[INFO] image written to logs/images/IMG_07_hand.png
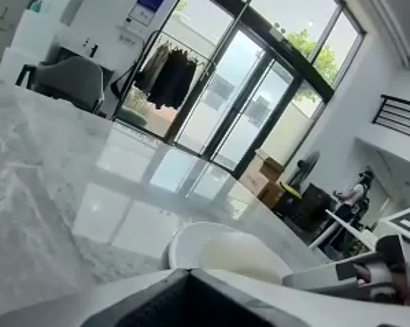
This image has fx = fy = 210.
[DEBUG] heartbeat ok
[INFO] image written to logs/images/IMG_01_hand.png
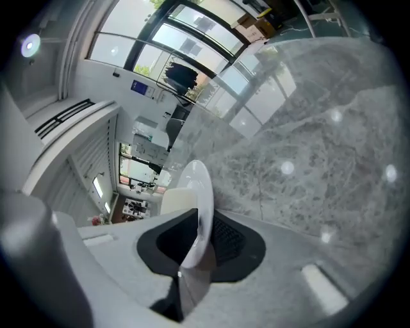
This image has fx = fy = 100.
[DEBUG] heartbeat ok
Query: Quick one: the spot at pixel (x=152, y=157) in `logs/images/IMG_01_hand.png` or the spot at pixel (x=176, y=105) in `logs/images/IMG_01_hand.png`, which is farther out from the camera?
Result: the spot at pixel (x=152, y=157) in `logs/images/IMG_01_hand.png`
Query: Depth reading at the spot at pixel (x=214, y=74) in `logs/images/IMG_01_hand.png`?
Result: 2.17 meters
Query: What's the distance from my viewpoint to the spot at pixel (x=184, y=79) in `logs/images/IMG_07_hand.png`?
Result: 2.67 meters
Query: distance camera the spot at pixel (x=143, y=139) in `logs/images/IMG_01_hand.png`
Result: 2.65 meters
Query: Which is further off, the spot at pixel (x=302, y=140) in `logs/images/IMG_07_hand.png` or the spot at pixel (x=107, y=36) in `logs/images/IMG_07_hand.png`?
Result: the spot at pixel (x=302, y=140) in `logs/images/IMG_07_hand.png`
